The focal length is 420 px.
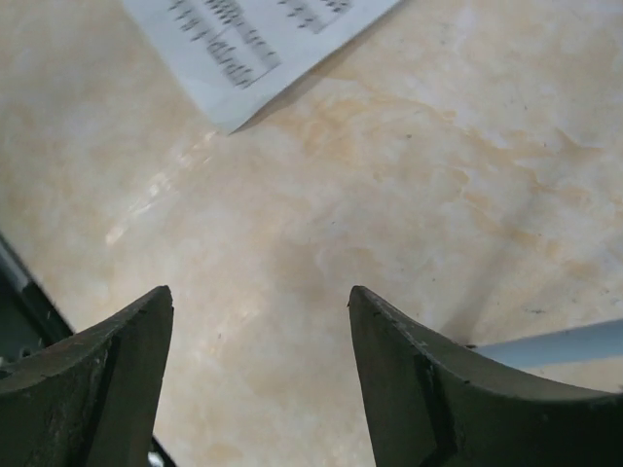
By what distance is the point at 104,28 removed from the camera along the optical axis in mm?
268

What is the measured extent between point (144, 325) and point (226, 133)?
0.175 metres

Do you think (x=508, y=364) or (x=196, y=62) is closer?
(x=508, y=364)

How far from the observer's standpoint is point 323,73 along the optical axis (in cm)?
25.7

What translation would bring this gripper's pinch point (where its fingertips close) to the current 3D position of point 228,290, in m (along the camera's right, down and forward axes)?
(-0.034, 0.014, 0.112)

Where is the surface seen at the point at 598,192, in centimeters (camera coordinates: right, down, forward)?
(15.6, -2.3, 24.4)

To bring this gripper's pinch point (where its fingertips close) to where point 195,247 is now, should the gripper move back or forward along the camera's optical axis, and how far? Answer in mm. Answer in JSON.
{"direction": "forward", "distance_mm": 114}

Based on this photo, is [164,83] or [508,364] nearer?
[508,364]

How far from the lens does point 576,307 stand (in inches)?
9.63

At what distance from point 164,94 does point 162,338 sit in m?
0.189

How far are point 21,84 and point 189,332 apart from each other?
0.683ft

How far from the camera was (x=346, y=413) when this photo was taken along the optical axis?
254 millimetres

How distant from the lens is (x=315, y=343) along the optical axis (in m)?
0.256

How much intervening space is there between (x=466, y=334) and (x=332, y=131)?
0.463ft

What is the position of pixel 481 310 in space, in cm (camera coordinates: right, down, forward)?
(9.6, 4.4, 24.8)

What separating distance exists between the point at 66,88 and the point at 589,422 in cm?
32.0

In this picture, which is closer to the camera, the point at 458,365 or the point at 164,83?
the point at 458,365

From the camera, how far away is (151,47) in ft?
0.871

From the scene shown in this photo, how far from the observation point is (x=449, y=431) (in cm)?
7.2

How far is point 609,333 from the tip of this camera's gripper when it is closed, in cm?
13.0

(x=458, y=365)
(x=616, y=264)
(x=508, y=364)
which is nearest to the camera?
(x=458, y=365)

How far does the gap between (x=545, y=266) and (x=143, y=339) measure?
22.2 cm

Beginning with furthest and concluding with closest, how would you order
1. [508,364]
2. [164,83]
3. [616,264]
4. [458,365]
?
1. [164,83]
2. [616,264]
3. [508,364]
4. [458,365]

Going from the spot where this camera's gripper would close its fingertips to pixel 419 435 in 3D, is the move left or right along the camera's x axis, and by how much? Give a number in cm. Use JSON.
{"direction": "right", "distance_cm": 3.9}

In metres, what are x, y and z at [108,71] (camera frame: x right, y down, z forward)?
(-0.135, -0.108, 0.268)

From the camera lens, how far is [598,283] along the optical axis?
24.4cm

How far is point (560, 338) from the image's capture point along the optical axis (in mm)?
183
